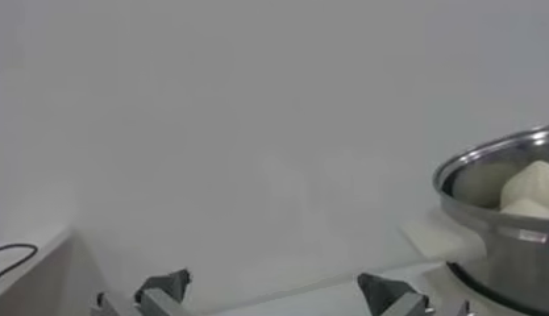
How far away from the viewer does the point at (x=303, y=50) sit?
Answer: Estimated at 0.630 meters.
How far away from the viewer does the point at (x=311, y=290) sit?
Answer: Estimated at 0.687 meters.
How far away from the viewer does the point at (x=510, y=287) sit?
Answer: Estimated at 0.306 meters.
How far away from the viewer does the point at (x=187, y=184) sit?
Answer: Estimated at 0.657 meters.
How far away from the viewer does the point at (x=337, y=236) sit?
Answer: Estimated at 0.681 meters.
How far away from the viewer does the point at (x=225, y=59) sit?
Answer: Estimated at 0.628 meters.
